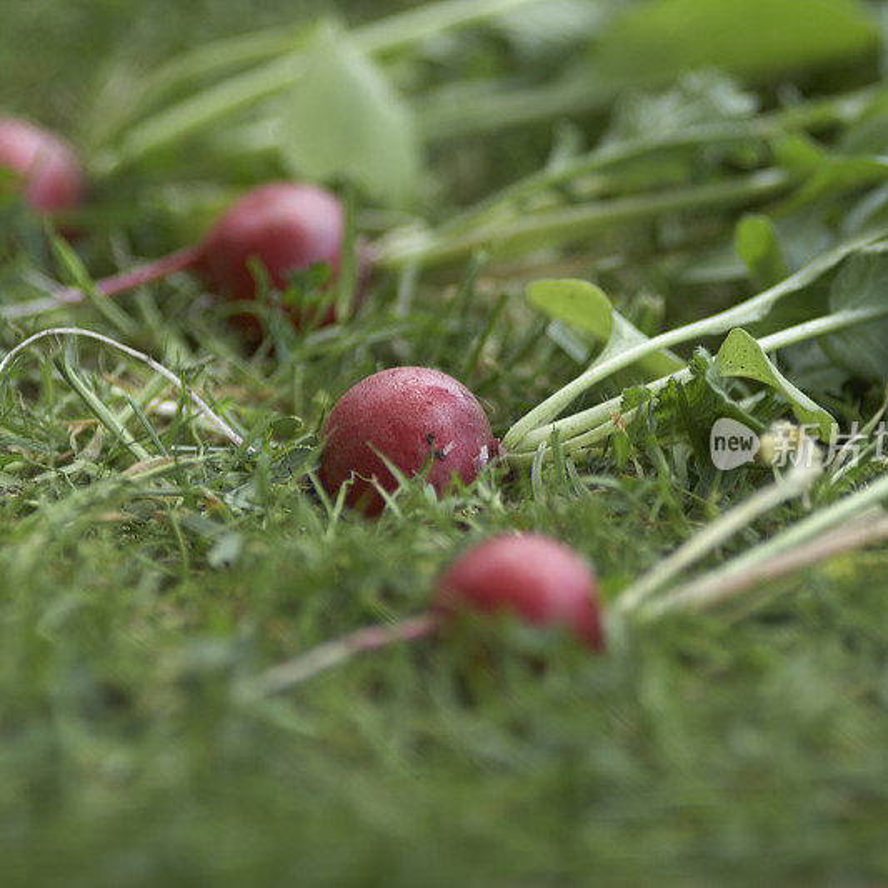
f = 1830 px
viewer distance to the thin twig @ x=112, y=344: 323 mm
